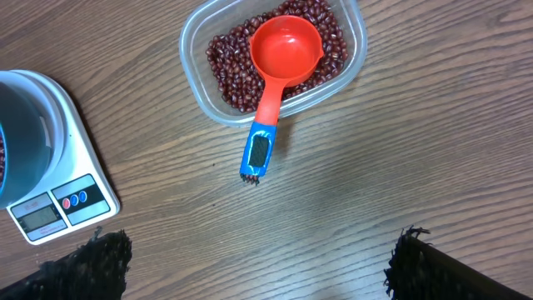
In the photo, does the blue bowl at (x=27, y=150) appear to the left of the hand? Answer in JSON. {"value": true}
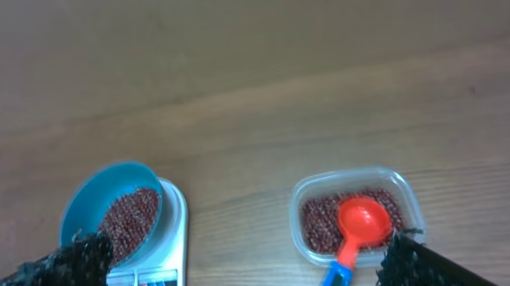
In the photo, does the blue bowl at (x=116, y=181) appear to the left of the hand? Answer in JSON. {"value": true}
